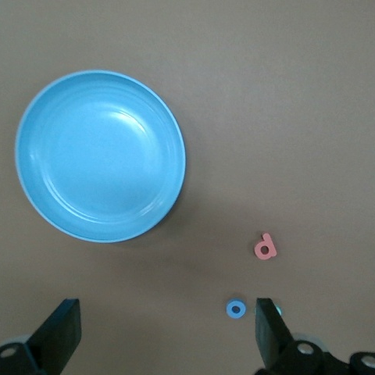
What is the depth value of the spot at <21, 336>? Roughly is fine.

~42 centimeters

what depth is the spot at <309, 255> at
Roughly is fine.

~38 centimeters

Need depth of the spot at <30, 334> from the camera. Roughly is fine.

~41 centimeters

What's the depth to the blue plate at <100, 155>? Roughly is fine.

~37 centimeters

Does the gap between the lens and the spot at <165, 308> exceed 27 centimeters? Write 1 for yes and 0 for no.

1

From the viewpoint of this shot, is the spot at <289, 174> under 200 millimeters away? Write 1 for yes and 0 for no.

0

